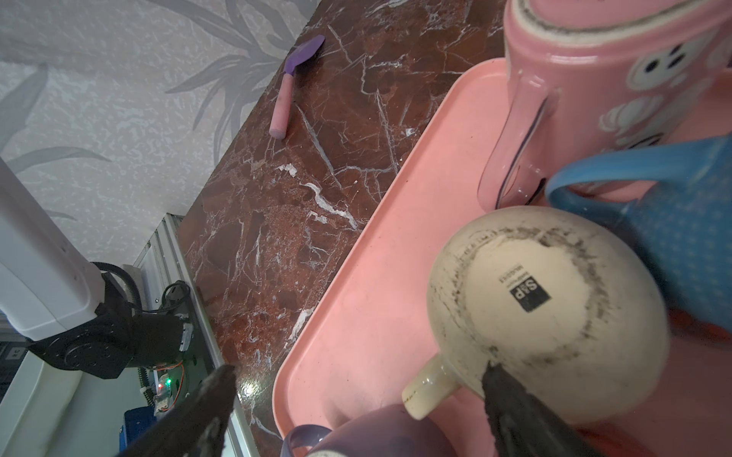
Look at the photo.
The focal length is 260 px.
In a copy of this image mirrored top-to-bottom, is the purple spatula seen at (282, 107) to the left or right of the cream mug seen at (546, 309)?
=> Left
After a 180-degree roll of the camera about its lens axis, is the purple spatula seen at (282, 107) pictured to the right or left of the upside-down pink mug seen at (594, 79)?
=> Right
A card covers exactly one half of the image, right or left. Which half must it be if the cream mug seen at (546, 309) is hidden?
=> Right
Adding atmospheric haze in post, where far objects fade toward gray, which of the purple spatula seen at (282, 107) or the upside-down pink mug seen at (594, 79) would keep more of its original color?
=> The upside-down pink mug
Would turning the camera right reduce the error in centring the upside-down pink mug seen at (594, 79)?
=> Yes
